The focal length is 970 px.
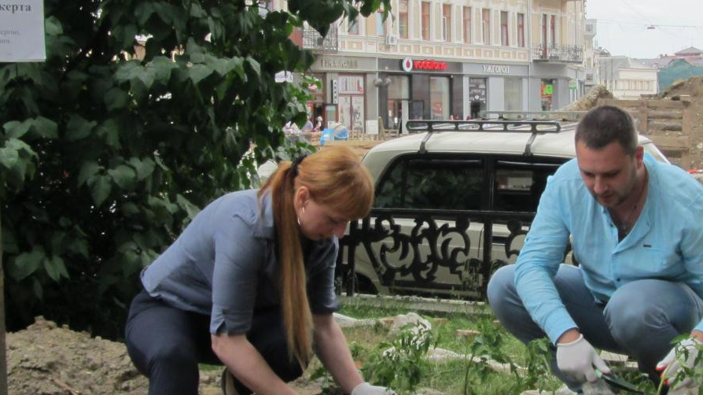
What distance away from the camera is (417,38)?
43592mm

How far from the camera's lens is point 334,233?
3013 millimetres

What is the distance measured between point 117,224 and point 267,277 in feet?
7.35

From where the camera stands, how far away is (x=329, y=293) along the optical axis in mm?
3390

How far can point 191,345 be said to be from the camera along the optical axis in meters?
3.12

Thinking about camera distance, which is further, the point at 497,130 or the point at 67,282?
the point at 497,130

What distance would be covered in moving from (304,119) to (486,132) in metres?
1.46

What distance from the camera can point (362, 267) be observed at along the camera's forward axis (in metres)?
7.05

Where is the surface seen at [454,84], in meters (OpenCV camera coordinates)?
(4.95, -5.39, 45.78)

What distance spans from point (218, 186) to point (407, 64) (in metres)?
37.6

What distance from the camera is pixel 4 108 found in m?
4.56

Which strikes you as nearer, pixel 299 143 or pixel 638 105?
pixel 299 143

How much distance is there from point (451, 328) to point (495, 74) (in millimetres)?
42879

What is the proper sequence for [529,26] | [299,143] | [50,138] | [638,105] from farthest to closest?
1. [529,26]
2. [638,105]
3. [299,143]
4. [50,138]

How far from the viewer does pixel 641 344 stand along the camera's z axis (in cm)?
345

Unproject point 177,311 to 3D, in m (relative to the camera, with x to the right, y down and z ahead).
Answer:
(-0.56, 0.37, 3.22)

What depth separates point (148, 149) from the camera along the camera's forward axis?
4840 mm

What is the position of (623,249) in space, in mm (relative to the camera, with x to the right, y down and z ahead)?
(1039, 199, 3621)

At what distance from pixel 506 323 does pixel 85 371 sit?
69.8 inches

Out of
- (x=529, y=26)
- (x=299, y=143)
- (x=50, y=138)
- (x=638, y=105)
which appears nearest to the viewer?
(x=50, y=138)

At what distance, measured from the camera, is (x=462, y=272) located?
21.5 feet

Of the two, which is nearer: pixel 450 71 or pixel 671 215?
pixel 671 215

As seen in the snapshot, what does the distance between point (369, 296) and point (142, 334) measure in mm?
3711
